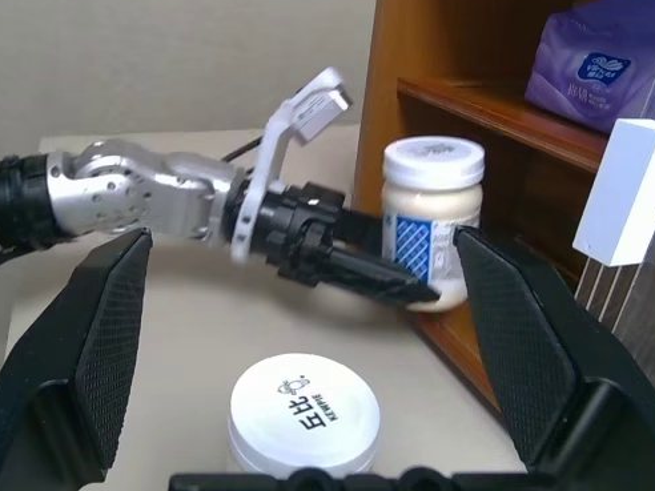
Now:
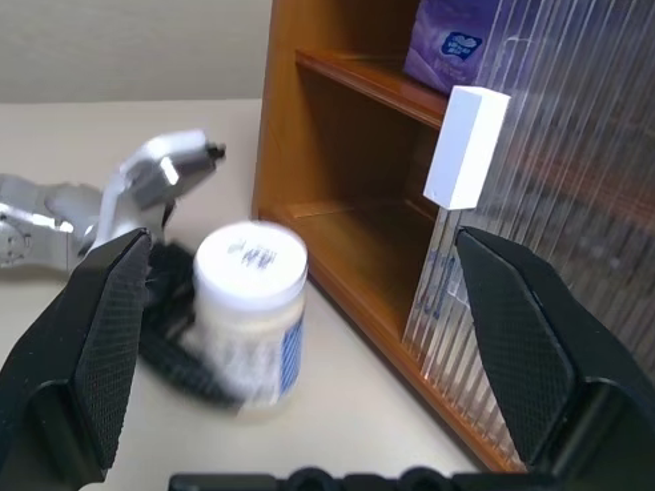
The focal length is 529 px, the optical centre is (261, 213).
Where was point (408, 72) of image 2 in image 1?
[530, 99]
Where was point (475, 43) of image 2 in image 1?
[622, 65]
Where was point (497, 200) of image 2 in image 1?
out of view
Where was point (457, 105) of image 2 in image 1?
[623, 142]
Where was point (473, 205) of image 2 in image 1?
[639, 260]
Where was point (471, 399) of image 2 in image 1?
hidden
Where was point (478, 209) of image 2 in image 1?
[646, 265]
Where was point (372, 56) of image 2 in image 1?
[483, 82]
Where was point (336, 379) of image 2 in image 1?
[450, 445]
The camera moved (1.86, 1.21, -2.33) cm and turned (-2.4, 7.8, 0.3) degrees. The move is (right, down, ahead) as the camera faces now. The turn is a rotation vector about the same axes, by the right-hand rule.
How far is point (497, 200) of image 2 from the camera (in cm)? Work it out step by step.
Match in image 1: out of view, so can't triangulate
Depth by eye ≈ 23.6 cm
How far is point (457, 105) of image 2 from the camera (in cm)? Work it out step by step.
Match in image 1: (623, 142)
Lens distortion: small
Without the rotation = (623, 142) rotated by (2.4, -7.8, -0.3) degrees = (527, 124)
Shift in x = 527 - 457 = 70 px
Pixels from centre = 527 - 261 = 266 px
Depth = (focal length * move right - pixels from centre * move ahead) / shift = (529 * 1.86 - 266 * (-2.33)) / 70 = (983.94 - (-619.78)) / 70 = 1603.72 / 70 = 22.9 cm
